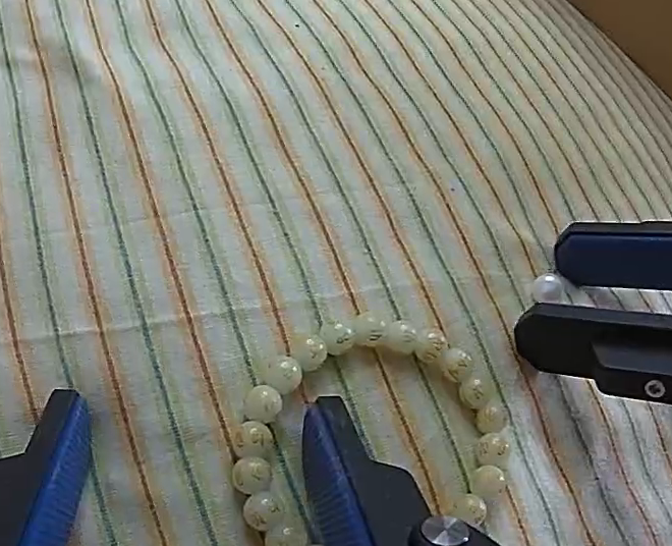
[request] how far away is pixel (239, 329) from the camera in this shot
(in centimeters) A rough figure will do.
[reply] Approximately 13 centimeters.
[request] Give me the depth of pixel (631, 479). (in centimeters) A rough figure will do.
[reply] Approximately 14 centimeters.
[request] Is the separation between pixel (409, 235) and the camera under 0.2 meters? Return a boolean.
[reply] True
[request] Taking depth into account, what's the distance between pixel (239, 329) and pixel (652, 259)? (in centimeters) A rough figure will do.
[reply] Approximately 11 centimeters.
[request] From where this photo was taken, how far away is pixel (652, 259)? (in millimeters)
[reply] Approximately 153 millimeters.
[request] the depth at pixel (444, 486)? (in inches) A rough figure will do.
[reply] Approximately 5 inches.
